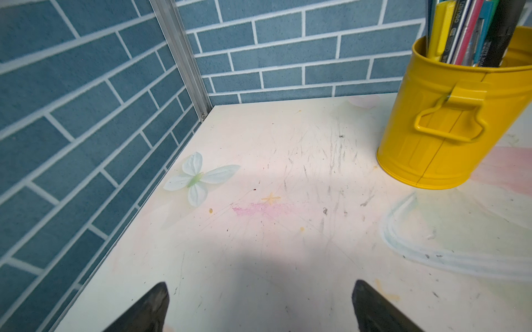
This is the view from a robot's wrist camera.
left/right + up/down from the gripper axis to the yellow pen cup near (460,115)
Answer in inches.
Right by 6.1 in, then up by 2.5 in.
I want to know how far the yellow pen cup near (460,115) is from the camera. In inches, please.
~5.7 in.
